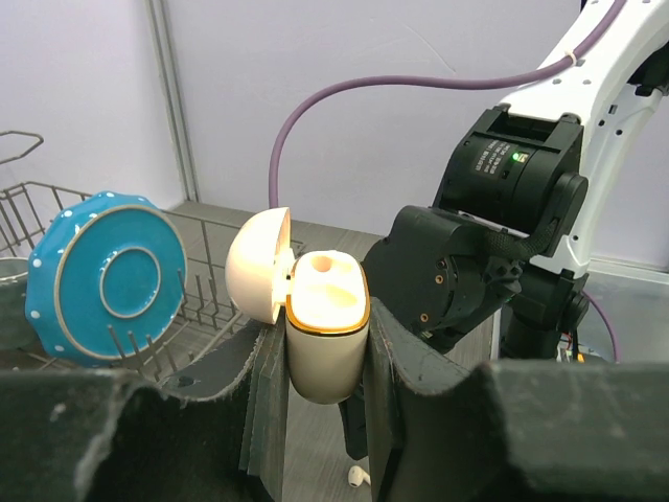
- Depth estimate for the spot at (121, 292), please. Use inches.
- ~17.4 in
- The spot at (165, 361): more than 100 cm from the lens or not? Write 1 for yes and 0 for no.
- 0
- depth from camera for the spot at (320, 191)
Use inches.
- ~34.8 in
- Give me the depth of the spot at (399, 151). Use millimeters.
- ~781 mm
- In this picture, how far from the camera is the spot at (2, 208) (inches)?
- ~24.1 in
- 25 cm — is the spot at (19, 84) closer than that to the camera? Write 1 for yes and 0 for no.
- 0
